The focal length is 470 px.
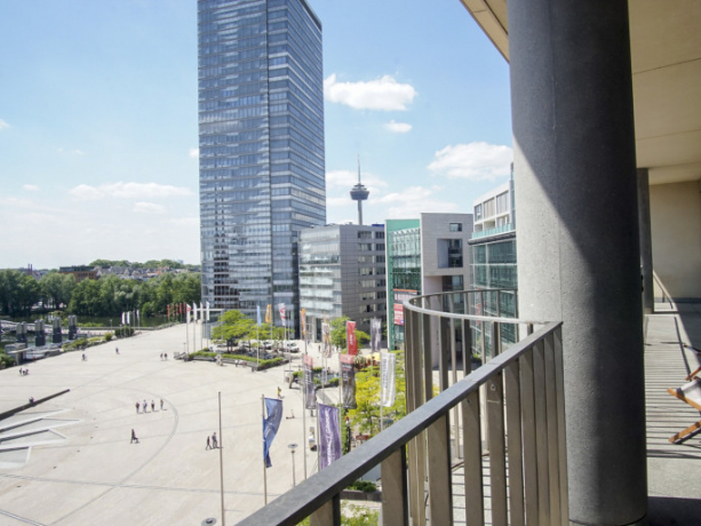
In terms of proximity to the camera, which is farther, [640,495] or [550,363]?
[640,495]

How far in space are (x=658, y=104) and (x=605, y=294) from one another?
27.1 feet

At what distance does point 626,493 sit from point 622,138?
1896 mm

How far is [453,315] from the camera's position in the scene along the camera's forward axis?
230 cm

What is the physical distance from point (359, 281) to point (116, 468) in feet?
152

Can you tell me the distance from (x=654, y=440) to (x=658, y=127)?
8.73 meters

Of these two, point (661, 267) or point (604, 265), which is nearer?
point (604, 265)

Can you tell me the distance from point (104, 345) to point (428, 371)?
3030 inches

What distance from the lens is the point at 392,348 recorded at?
4197 centimetres

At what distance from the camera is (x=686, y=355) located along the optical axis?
7320mm

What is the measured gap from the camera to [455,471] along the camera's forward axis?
117 inches

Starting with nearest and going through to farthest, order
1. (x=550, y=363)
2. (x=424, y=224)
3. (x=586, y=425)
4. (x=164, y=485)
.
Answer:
(x=550, y=363) < (x=586, y=425) < (x=164, y=485) < (x=424, y=224)

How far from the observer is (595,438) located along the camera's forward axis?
2.40 metres

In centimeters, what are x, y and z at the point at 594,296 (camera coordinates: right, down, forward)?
(128, 18, 241)

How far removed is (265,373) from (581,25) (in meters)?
46.1

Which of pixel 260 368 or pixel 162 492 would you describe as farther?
pixel 260 368

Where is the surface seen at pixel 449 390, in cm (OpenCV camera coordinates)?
(24, 31, 113)

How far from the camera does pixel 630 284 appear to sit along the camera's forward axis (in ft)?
8.12

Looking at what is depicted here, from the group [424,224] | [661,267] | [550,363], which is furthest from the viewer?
[424,224]

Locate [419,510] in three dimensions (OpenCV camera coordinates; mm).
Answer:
(173, 620, 1177)

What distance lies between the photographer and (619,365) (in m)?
2.42

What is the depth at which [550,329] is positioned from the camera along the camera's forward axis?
2.09m

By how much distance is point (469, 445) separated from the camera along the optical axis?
1.14 metres
